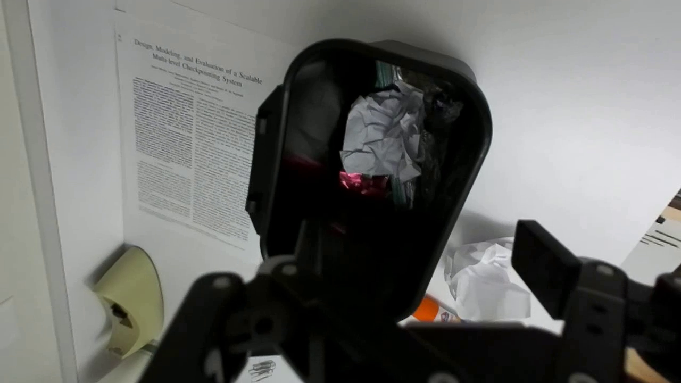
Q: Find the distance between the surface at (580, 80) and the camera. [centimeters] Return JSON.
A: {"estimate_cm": 33.2}
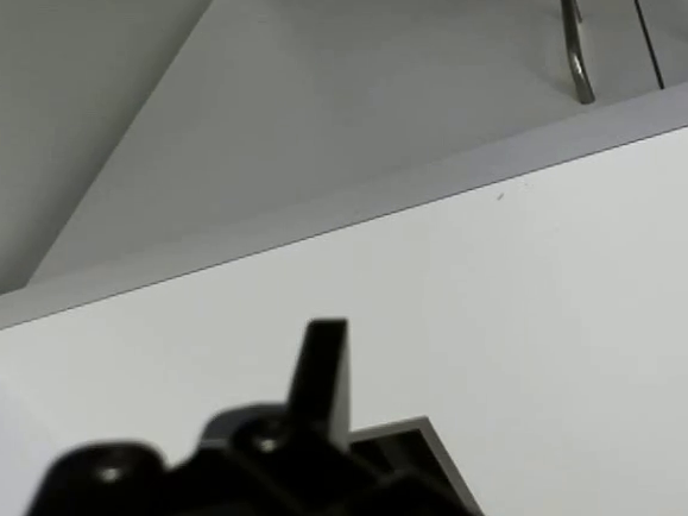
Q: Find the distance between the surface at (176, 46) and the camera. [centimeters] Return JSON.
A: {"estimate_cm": 89.5}
